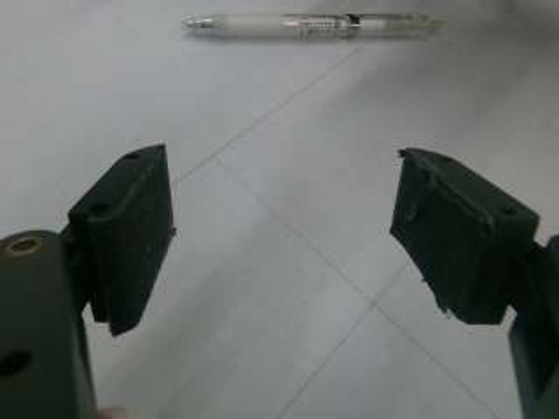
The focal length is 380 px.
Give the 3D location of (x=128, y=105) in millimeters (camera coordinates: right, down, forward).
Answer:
(-72, -50, 177)

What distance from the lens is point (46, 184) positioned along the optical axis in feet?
0.50

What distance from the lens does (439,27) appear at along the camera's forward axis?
0.754ft

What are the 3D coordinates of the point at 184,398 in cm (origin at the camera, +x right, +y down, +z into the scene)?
(-3.2, 6.3, 12.5)

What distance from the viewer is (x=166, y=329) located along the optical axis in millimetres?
134

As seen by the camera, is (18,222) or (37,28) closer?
(18,222)

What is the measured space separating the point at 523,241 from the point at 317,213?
94 millimetres

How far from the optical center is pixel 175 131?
6.84 inches

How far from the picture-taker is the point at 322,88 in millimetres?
198

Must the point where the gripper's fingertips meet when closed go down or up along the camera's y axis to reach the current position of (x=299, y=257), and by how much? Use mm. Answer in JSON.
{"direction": "down", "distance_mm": 24}

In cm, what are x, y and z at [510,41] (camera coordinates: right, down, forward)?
(14.0, -10.2, 23.6)

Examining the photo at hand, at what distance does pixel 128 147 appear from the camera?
167mm

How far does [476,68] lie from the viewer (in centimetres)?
22.0

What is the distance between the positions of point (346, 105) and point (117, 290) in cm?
15.0

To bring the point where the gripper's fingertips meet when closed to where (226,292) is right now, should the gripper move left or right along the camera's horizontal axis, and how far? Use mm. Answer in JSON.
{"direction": "left", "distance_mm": 19}

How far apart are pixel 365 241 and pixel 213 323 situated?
0.07 m

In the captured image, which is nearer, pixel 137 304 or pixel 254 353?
pixel 137 304

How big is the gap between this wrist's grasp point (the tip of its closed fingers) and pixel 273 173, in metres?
0.06

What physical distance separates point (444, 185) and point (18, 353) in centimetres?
8.8

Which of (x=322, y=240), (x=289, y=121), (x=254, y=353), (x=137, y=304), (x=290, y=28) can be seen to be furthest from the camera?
(x=290, y=28)

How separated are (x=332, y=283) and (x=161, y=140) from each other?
98 mm

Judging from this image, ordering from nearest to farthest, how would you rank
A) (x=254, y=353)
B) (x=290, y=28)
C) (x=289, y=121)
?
(x=254, y=353) < (x=289, y=121) < (x=290, y=28)

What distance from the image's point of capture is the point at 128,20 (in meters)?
0.20

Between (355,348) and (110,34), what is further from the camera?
(110,34)

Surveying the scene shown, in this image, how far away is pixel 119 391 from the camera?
12.3 centimetres

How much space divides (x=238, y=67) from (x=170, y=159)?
67 millimetres

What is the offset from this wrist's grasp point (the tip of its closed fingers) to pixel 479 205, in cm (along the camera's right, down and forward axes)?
(4.2, 0.4, -2.9)
